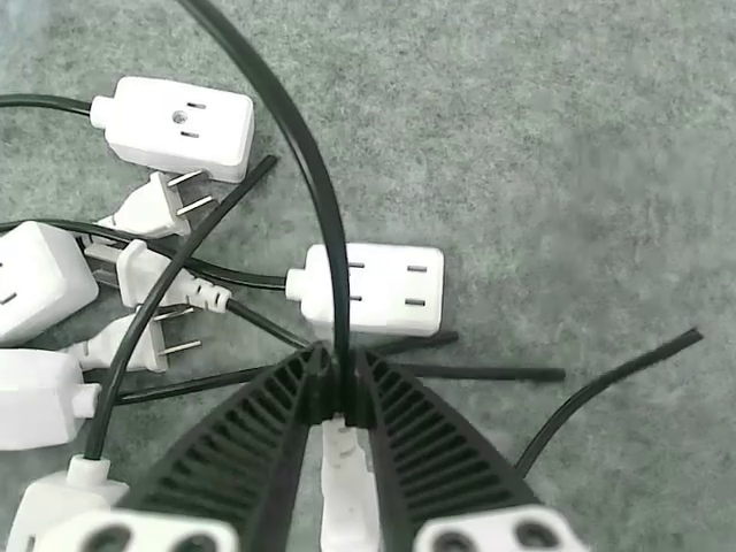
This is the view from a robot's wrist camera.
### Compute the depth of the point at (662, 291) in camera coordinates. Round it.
20 centimetres

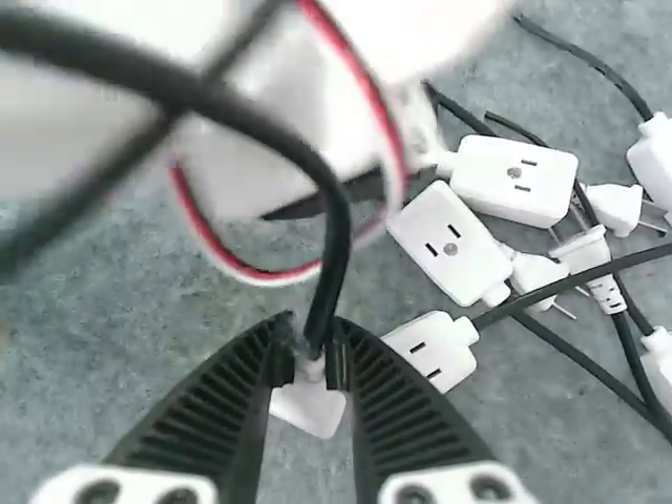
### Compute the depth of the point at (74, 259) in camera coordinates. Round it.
20 centimetres

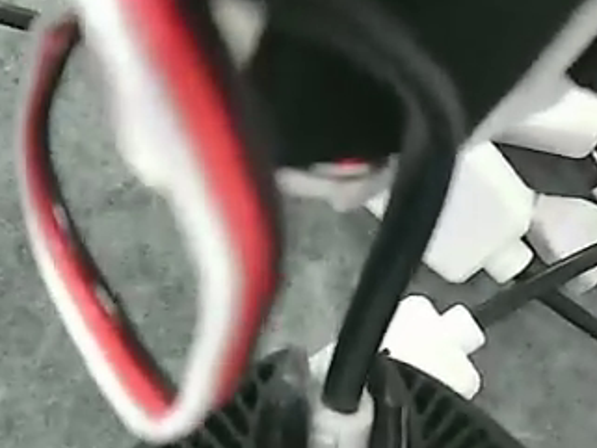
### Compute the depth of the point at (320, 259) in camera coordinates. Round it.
22 centimetres

